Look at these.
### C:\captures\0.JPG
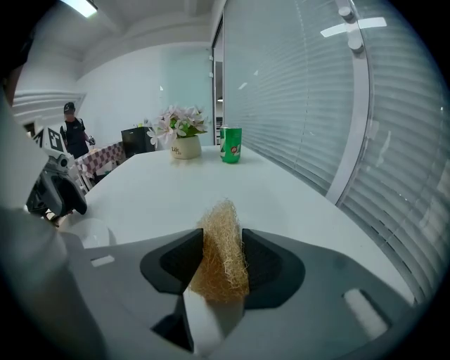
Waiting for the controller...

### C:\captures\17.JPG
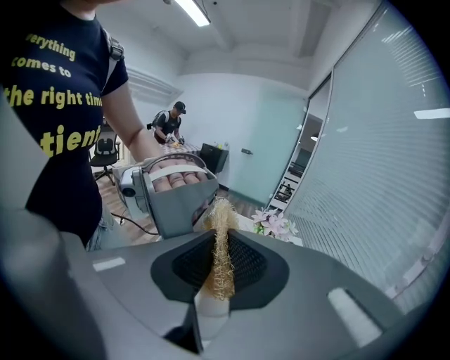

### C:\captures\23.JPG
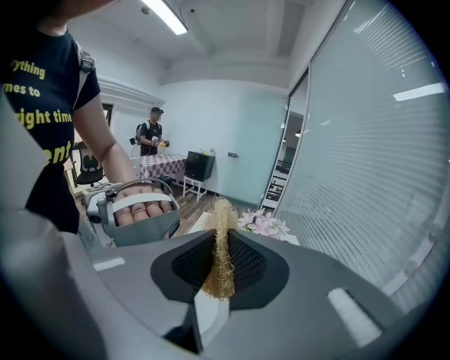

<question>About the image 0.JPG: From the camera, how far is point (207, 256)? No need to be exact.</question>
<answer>9 centimetres</answer>
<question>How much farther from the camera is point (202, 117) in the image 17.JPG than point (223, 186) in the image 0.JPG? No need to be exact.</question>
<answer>192 centimetres</answer>
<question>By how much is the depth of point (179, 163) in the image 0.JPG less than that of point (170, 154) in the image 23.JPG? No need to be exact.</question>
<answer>178 centimetres</answer>
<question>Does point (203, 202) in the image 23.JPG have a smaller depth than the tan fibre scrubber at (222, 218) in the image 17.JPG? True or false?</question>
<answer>False</answer>
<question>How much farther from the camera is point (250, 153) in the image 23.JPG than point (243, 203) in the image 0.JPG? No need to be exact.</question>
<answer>177 centimetres</answer>
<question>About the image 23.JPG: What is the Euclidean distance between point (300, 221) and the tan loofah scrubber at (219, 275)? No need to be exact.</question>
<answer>80 centimetres</answer>
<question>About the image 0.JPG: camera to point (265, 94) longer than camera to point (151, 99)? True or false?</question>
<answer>False</answer>
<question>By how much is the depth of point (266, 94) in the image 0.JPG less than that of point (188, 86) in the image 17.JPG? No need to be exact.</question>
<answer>167 centimetres</answer>
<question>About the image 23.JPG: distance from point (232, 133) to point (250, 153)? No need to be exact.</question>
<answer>51 centimetres</answer>
